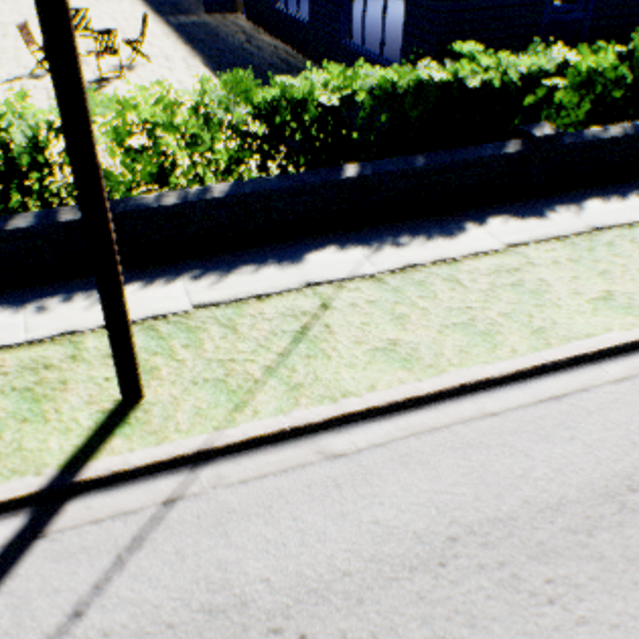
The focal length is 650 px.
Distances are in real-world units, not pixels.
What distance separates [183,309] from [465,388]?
10.2 feet

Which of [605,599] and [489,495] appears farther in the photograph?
[489,495]

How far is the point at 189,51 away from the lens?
17706 mm

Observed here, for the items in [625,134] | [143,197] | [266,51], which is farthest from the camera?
[266,51]

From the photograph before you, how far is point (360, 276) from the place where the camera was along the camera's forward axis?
770cm

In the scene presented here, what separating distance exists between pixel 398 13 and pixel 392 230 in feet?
53.3

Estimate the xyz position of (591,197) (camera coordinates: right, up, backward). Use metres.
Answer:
(3.88, 1.73, -9.59)

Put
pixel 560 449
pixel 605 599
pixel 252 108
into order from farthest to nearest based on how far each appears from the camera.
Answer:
pixel 252 108, pixel 560 449, pixel 605 599

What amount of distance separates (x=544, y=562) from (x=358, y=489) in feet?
4.71

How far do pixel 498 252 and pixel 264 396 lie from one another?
3.86 m

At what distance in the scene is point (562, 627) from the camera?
4.25m

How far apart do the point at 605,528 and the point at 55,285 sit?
615cm

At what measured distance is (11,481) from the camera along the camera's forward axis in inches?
197

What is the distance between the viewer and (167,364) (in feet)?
20.6

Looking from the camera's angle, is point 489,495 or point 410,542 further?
point 489,495

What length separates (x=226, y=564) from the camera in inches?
180

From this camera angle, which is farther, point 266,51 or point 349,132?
point 266,51

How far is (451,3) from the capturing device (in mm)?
10989

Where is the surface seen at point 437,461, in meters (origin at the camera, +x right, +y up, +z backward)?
(0.97, -1.19, -5.44)

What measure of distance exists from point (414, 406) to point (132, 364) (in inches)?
101

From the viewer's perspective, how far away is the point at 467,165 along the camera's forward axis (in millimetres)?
9081

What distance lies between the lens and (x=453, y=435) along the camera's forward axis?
5703 millimetres

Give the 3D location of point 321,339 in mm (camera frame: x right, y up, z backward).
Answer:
(8, -215, -6639)
